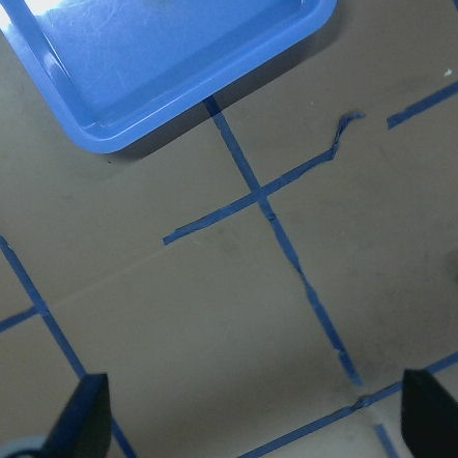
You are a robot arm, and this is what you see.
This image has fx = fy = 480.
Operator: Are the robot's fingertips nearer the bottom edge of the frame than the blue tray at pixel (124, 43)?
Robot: Yes.
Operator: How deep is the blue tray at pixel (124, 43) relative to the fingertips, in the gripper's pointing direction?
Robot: Approx. 29.7 centimeters.
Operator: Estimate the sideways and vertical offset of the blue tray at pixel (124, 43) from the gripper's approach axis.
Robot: Move 9.7 centimeters to the left and 17.7 centimeters up.
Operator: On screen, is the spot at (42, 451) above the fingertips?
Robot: No.
